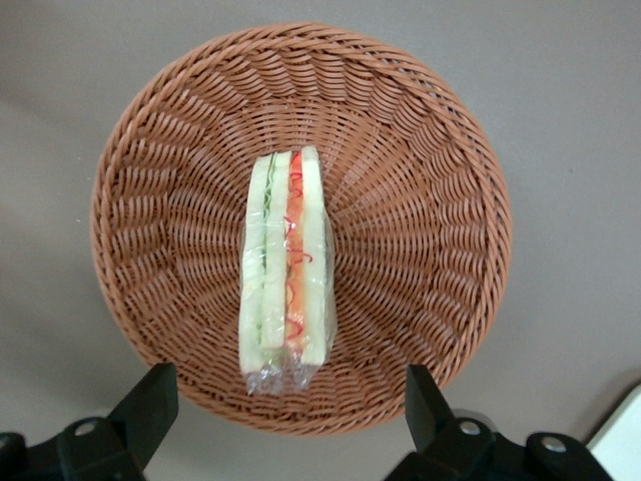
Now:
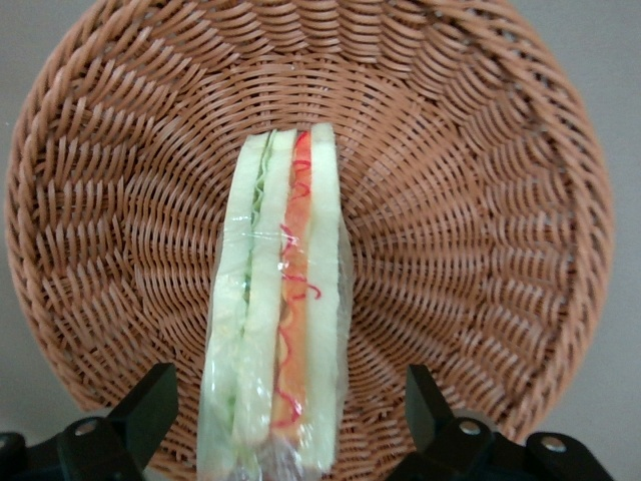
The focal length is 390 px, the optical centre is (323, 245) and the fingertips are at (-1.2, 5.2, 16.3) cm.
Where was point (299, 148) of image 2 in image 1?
[294, 164]
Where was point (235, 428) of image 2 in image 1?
[262, 341]
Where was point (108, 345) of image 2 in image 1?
[161, 316]
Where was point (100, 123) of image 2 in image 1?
[153, 155]
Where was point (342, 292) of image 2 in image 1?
[326, 257]
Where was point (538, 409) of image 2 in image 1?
[474, 340]
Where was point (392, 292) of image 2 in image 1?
[368, 264]
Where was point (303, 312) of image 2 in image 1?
[301, 270]
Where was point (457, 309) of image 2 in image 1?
[418, 275]
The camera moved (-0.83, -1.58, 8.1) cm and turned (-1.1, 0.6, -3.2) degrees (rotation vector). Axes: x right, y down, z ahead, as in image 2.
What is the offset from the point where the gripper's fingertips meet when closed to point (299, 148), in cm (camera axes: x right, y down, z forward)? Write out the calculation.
In image 1: (294, 164)
Lens distortion: small
With the camera's turn undone = (294, 164) rotated by (1.1, -0.6, 3.2) degrees = (295, 154)
Disparity in y = 154 − 148 = 6 px, too small to triangulate
Depth by eye ≈ 18.2 cm
Right of the camera = (x − centre x) × depth / focal length = (299 − 323) × 18.2 / 390 = -1.1 cm
Down from the camera = (y − centre y) × depth / focal length = (148 − 245) × 18.2 / 390 = -4.5 cm
Offset = (right, down, depth) − fingertips = (-1.1, -4.5, 18.2) − (-1.2, 5.2, 16.3) = (0.1, -9.7, 1.9) cm
Between the fingers? no
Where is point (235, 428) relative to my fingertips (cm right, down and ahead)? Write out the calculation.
In image 1: (262, 341)
Lens distortion: small
With the camera's turn undone = (262, 341) rotated by (1.1, -0.6, 3.2) degrees = (253, 330)
Disparity in y = 330 − 428 = -98 px
Pixels from centre = 330 − 245 = 85 px
Depth = (focal length × move down − pixels from centre × move ahead) / disparity = (390 × (-1.58) − 85 × 8.1) / (-98) = (-616.2 − 688.5) / (-98) = -1304.7 / (-98) = 13.3 cm
Right of the camera = (x − centre x) × depth / focal length = (235 − 323) × 13.3 / 390 = -3.0 cm
Down from the camera = (y − centre y) × depth / focal length = (428 − 245) × 13.3 / 390 = 6.2 cm
Offset = (right, down, depth) − fingertips = (-3.0, 6.2, 13.3) − (-1.2, 5.2, 16.3) = (-1.8, 1.0, -3.0) cm
Between the fingers? maybe
